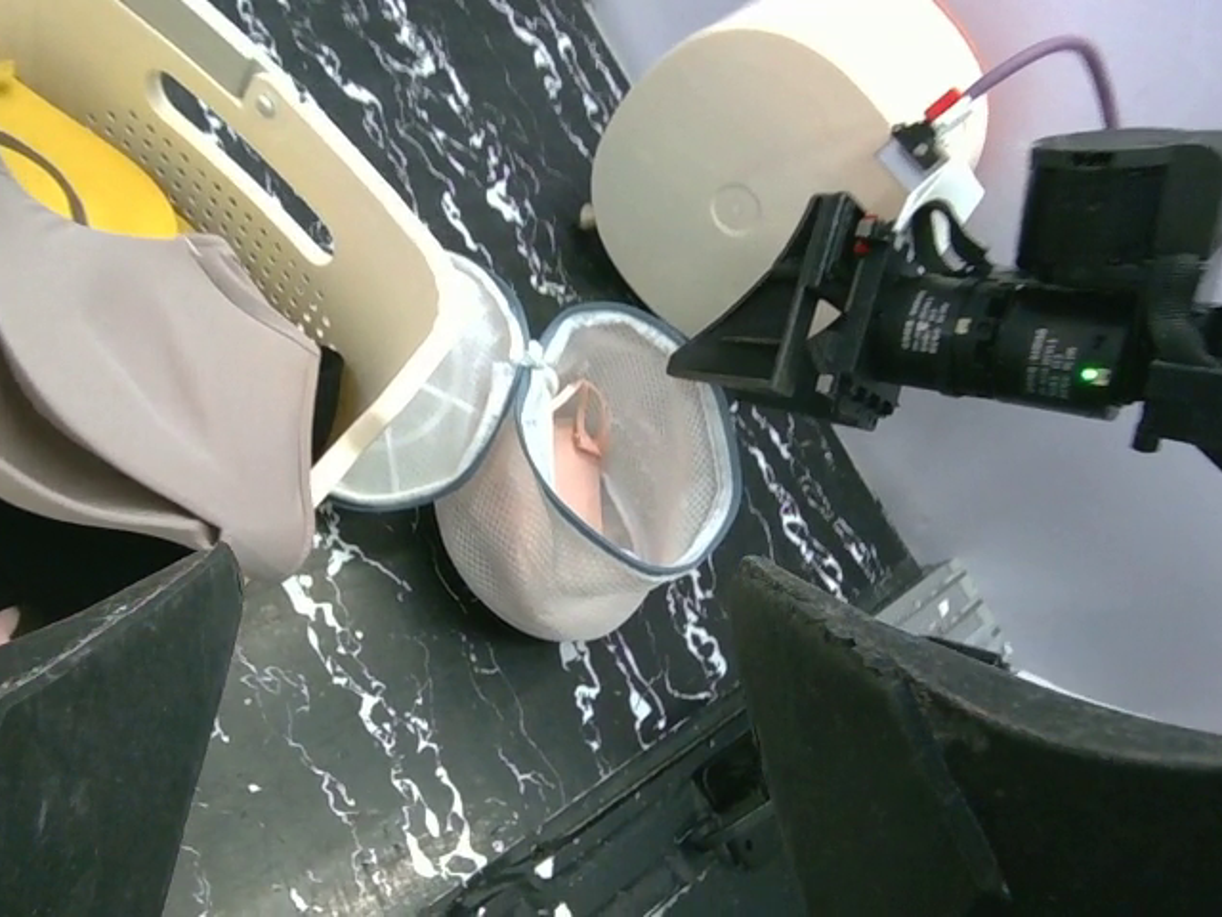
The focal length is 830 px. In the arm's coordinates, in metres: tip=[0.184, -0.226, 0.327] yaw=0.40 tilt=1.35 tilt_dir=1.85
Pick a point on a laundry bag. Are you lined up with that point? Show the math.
Laundry bag: pixel (564, 549)
Going straight down, the gripper lands at: (182, 753)
Error right in the image ~ 0.148 m
Error up in the image ~ 0.093 m
Image right, in the arm's axes = (cos(yaw), sin(yaw)) = (cos(0.40), sin(0.40)) = (0.921, 0.389)
Image up, in the arm's axes = (-sin(yaw), cos(yaw)) = (-0.389, 0.921)
Move = error right * image right + error up * image up = 0.148 * (0.921, 0.389) + 0.093 * (-0.389, 0.921) = (0.100, 0.143) m
Target = tip + move = (0.184, -0.226) + (0.100, 0.143) = (0.284, -0.083) m
Distance to move = sqrt(0.100**2 + 0.143**2) = 0.174 m
Lined up (within 0.02 m)? 0.174 >= 0.02, so no
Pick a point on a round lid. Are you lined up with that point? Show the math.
Round lid: pixel (413, 463)
Going straight down, the gripper lands at: (182, 753)
Error right in the image ~ 0.089 m
Error up in the image ~ 0.150 m
Image right, in the arm's axes = (cos(yaw), sin(yaw)) = (cos(0.40), sin(0.40)) = (0.921, 0.389)
Image up, in the arm's axes = (-sin(yaw), cos(yaw)) = (-0.389, 0.921)
Move = error right * image right + error up * image up = 0.089 * (0.921, 0.389) + 0.150 * (-0.389, 0.921) = (0.024, 0.173) m
Target = tip + move = (0.184, -0.226) + (0.024, 0.173) = (0.208, -0.053) m
Distance to move = sqrt(0.024**2 + 0.173**2) = 0.175 m
Lined up (within 0.02 m)? 0.175 >= 0.02, so no
